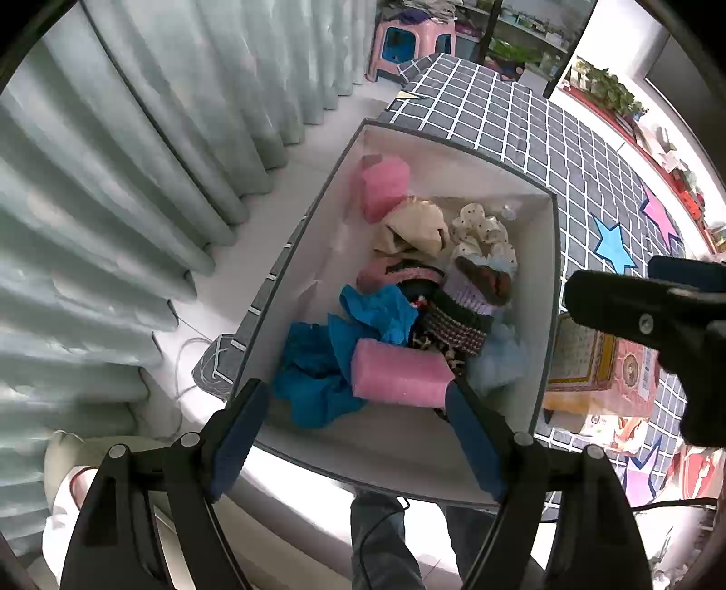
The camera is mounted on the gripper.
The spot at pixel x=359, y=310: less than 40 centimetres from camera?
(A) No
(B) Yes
B
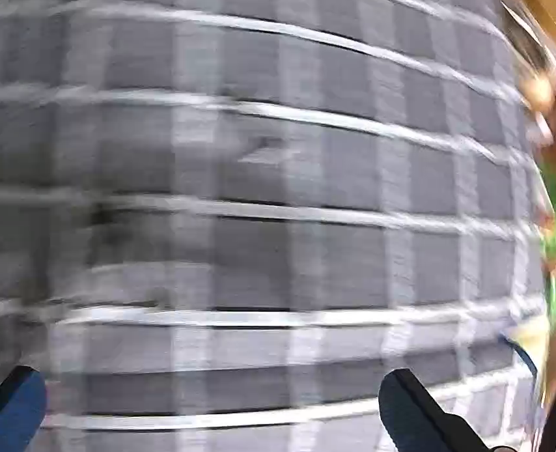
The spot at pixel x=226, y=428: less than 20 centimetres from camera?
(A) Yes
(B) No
A
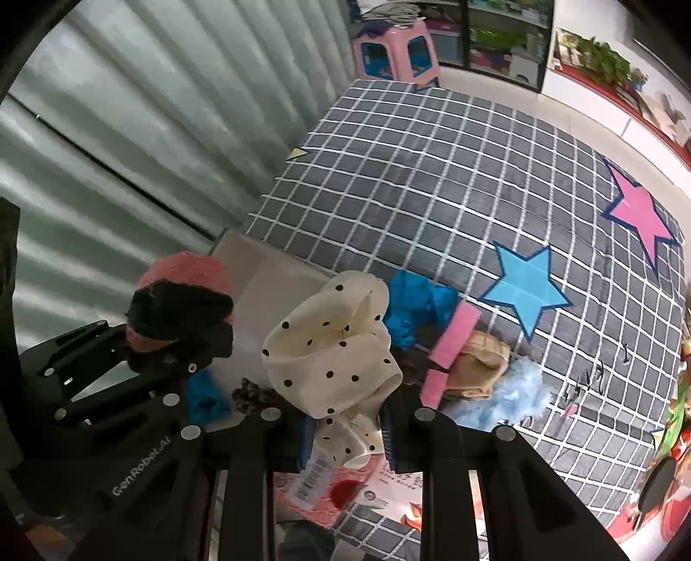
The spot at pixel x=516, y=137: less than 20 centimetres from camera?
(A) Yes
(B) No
B
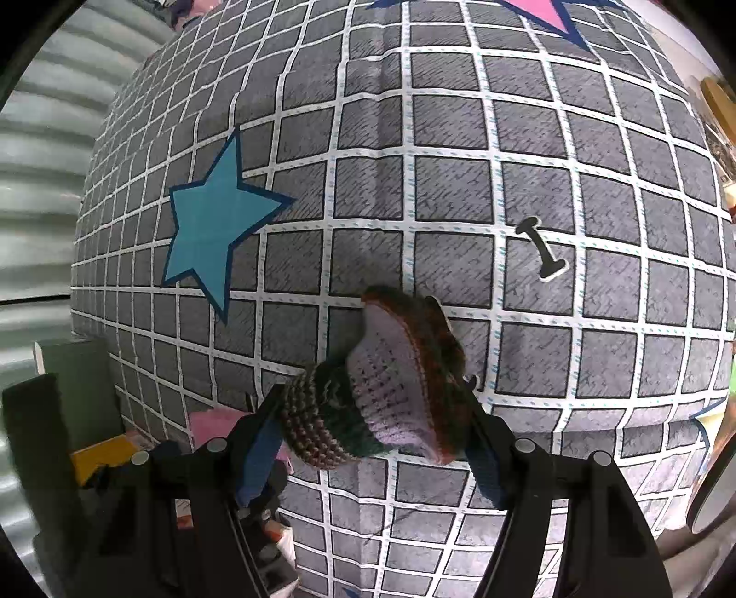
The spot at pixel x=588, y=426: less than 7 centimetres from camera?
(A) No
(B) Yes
A
